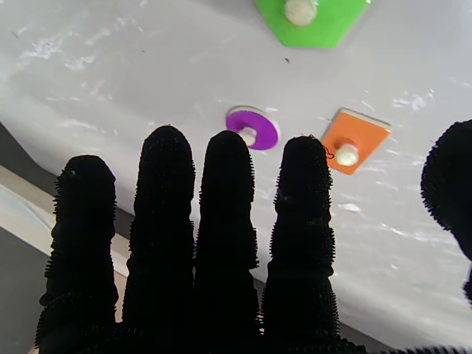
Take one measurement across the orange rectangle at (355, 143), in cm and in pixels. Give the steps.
True size ≈ 3.3 cm
Edge pixels: (328, 126), (371, 153)
Size in the image = √((371 - 328)² + (153 - 126)²) = 51 px
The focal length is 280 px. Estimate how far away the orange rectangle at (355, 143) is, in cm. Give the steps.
Distance from the camera = focal length · true size / size in the image = 280 · 3.3 / 51 = 18.1 cm
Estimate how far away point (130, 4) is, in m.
0.17
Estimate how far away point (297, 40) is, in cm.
14.3
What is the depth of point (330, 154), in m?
0.20
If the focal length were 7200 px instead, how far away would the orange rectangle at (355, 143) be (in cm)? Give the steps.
Distance from the camera = focal length · true size / size in the image = 7200 · 3.3 / 51 = 465.9 cm
